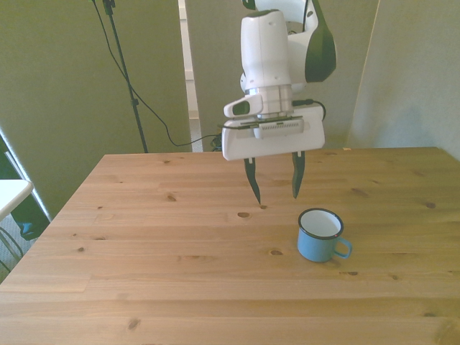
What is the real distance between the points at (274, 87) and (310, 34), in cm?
14.8
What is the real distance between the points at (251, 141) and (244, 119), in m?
0.045
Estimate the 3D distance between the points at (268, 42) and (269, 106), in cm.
10.4
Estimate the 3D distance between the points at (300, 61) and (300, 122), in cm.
11.7
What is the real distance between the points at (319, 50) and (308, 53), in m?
0.020
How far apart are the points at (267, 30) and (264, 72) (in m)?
0.065
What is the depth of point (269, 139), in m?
0.537
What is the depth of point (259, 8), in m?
0.701
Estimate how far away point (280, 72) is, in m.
0.492
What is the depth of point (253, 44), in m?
0.479
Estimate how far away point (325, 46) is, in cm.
52.3
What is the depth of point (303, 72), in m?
0.553
